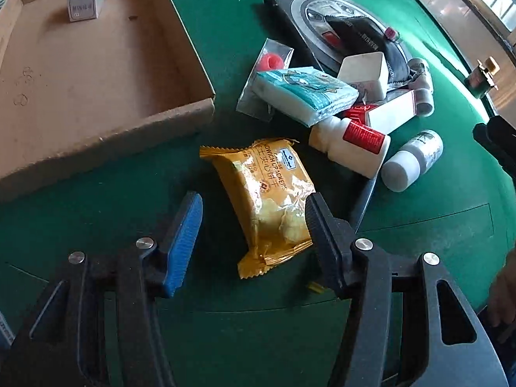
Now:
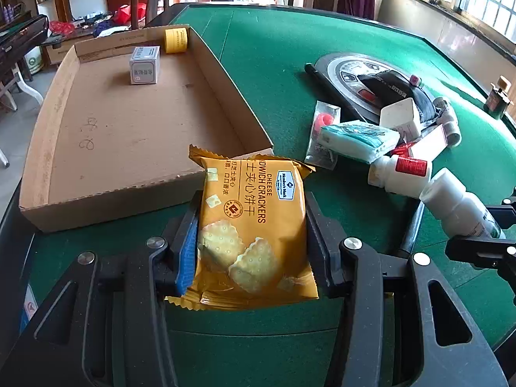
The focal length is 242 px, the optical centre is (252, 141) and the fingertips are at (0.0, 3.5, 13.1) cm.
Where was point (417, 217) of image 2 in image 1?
[362, 197]
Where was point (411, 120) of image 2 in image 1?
[376, 78]
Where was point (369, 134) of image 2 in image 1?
[315, 88]
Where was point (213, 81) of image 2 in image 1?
[161, 16]
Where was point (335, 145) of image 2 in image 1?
[269, 96]
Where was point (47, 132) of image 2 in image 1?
out of view
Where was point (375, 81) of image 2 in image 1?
[344, 25]
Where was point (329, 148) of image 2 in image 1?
[263, 98]
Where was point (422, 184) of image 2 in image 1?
[373, 162]
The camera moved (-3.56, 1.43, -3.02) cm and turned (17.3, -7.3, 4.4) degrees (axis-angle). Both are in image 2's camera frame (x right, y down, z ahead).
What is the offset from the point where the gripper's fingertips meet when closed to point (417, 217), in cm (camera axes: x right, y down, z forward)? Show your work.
Same point in image 1: (362, 197)
Lens distortion: too large to triangulate
Estimated depth: about 16.4 cm
Right of the camera: about 14.1 cm
Down from the camera: about 6.5 cm
Offset = (right, down, depth) - fingertips = (14.1, 6.5, 16.4) - (0.0, 3.5, 13.1) = (14.1, 3.0, 3.3) cm
Between the fingers? no
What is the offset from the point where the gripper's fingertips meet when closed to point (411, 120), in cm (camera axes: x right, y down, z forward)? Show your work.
Same point in image 1: (376, 78)
Lens distortion: too large to triangulate
Estimated depth: about 21.0 cm
Right of the camera: about 16.4 cm
Down from the camera: about -2.2 cm
Offset = (right, down, depth) - fingertips = (16.4, -2.2, 21.0) - (0.0, 3.5, 13.1) = (16.4, -5.7, 7.9) cm
Between the fingers? no
